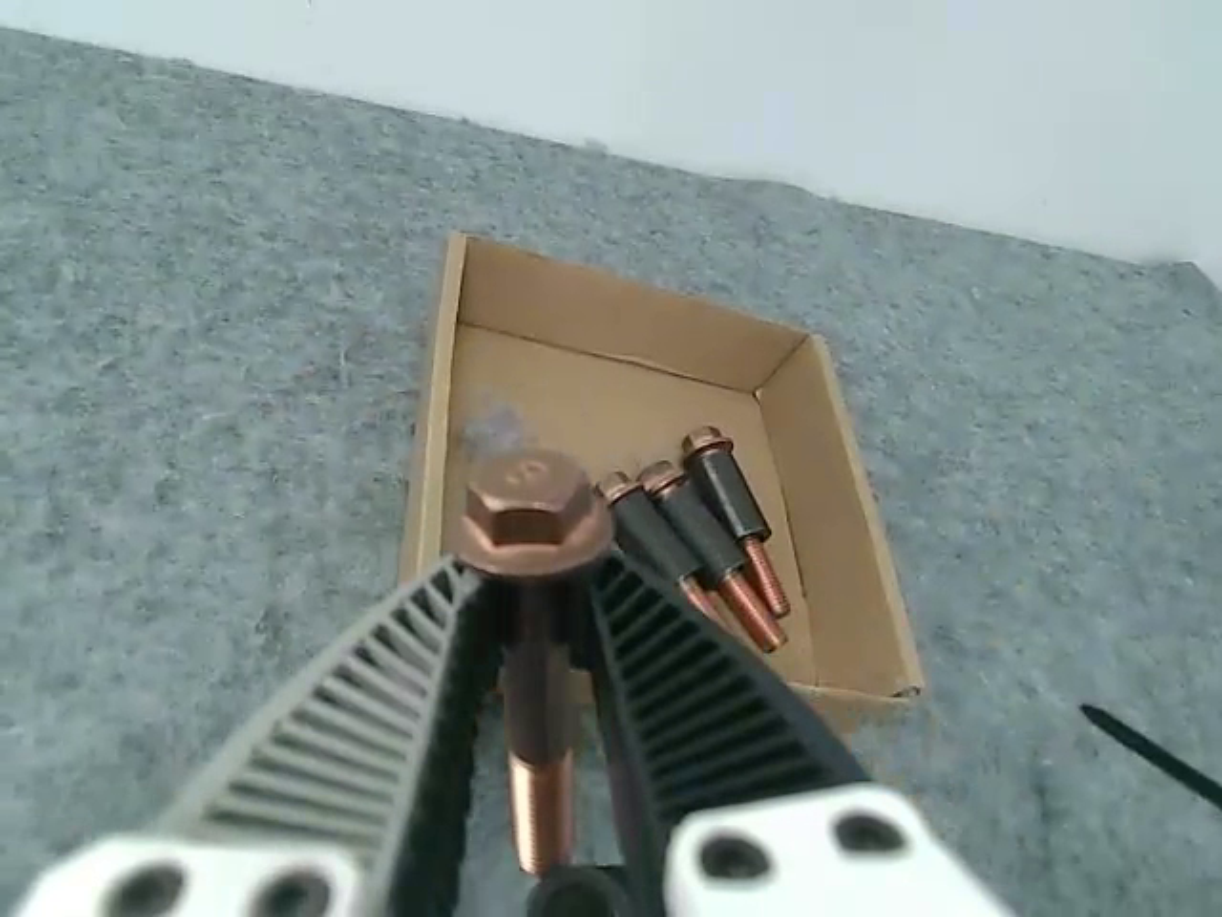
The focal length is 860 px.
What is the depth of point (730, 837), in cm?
7.3
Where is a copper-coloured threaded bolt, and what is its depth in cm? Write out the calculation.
Pixel: (736, 591)
Edge pixels: (728, 577), (776, 649)
Size in the image = sqrt((776 - 728)^2 + (649 - 577)^2) = 87 px
True size: about 3.0 cm
Distance = focal length * true size / size in the image = 860 * 3.0 / 87 = 29.7 cm
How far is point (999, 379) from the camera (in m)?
0.503
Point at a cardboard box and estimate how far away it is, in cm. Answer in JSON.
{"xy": [604, 363], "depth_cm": 39.0}
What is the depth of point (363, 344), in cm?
34.0
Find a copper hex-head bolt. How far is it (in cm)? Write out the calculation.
Pixel: (711, 463)
Edge pixels: (697, 428), (779, 617)
Size in the image = sqrt((779 - 697)^2 + (617 - 428)^2) = 206 px
True size: about 8.4 cm
Distance = focal length * true size / size in the image = 860 * 8.4 / 206 = 35.1 cm
